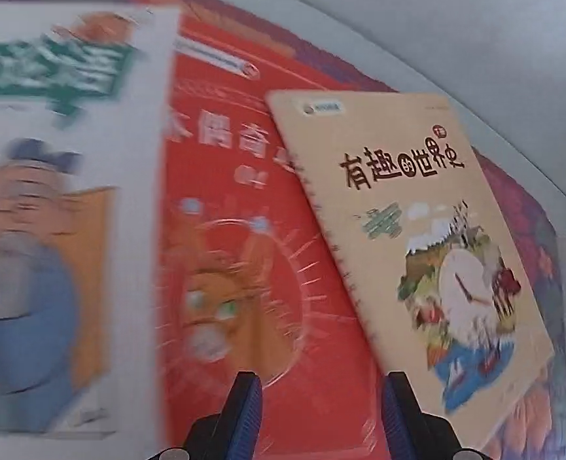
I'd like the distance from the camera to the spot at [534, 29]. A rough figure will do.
27 cm
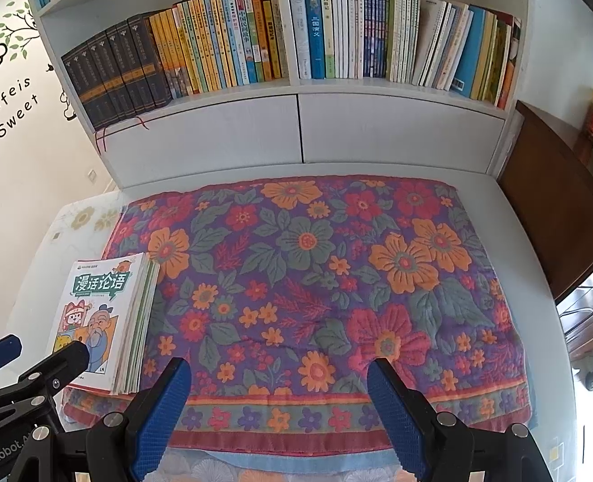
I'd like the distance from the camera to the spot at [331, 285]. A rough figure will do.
41 cm
